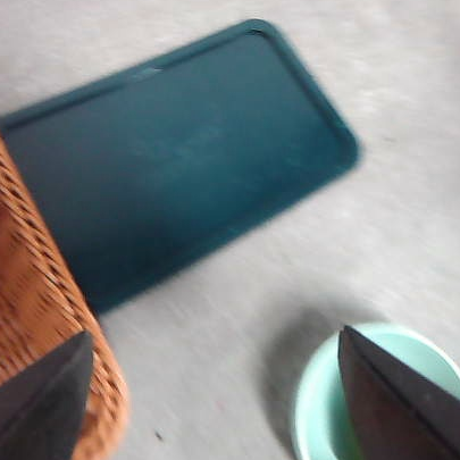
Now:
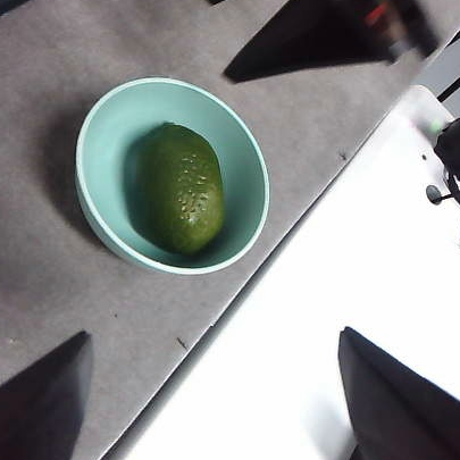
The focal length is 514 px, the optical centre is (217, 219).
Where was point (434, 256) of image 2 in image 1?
out of view
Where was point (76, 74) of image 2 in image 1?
[305, 288]
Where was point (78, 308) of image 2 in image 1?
out of view
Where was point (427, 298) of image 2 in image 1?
out of view
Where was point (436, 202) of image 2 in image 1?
out of view
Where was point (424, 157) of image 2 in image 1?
out of view
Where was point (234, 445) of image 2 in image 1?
out of view
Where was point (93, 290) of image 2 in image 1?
out of view
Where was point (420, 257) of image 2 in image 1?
out of view
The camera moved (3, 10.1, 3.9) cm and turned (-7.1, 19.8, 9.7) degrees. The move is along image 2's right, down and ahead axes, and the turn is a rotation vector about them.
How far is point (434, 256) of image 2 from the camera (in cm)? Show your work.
In image 1: out of view, so can't triangulate
Estimated depth: about 45.7 cm
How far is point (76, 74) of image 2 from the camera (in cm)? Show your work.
In image 1: (305, 288)
Lens distortion: small
With the camera's turn undone = (305, 288) rotated by (7.1, -19.8, -9.7) degrees = (131, 223)
Disparity in y = 223 - 74 = 149 px
Pixels from centre = 223 - 219 = 4 px
Depth = (focal length * move down - pixels from centre * move ahead) / disparity = (514 * 10.1 - 4 * 3.9) / 149 = (5191.4 - 15.6) / 149 = 5175.8 / 149 = 34.7 cm
